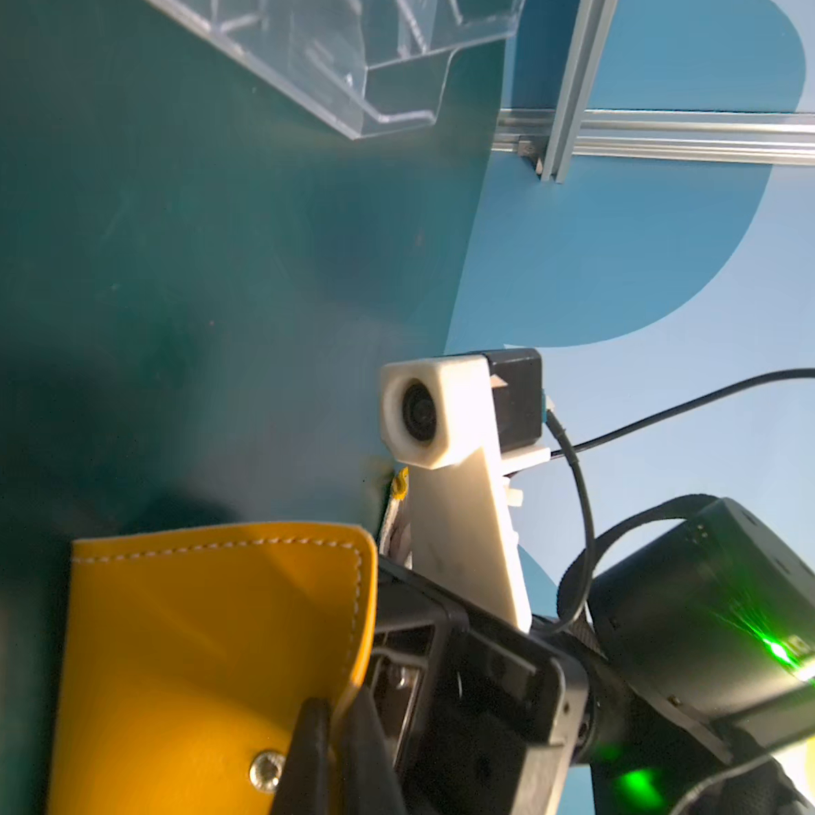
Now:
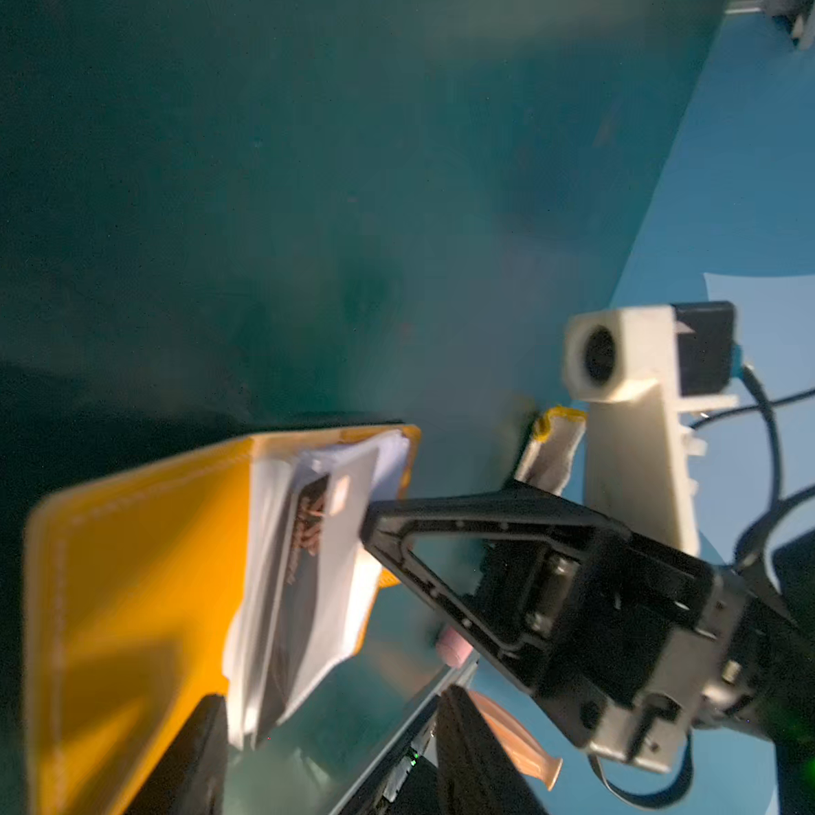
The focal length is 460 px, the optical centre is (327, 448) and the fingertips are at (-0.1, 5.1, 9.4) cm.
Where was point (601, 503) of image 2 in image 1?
[433, 570]
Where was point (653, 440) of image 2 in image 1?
[479, 504]
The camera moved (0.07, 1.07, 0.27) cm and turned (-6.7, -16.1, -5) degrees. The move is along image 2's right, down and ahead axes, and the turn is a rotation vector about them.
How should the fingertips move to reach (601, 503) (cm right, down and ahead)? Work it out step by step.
Match in image 1: (433, 570)
Lens distortion: small, but non-square pixels can throw off triangulation
Estimated depth ~ 19.5 cm
Right of the camera ~ 11.7 cm
Down from the camera ~ 2.1 cm
From the fingertips = (right, down, depth) - fingertips = (11.7, 2.1, 19.5) - (-0.1, 5.1, 9.4) = (11.8, -3.0, 10.1) cm
Between the fingers? no
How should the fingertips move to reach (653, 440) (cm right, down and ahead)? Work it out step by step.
Match in image 1: (479, 504)
Lens distortion: small, but non-square pixels can throw off triangulation
Estimated depth ~ 16.4 cm
Right of the camera = (x - centre x) * depth / focal length = (653 - 327) * 16.4 / 460 = 11.6 cm
Down from the camera = (y - centre y) * depth / focal length = (440 - 448) * 16.4 / 460 = -0.3 cm
From the fingertips = (right, down, depth) - fingertips = (11.6, -0.3, 16.4) - (-0.1, 5.1, 9.4) = (11.7, -5.4, 7.0) cm
Between the fingers? no
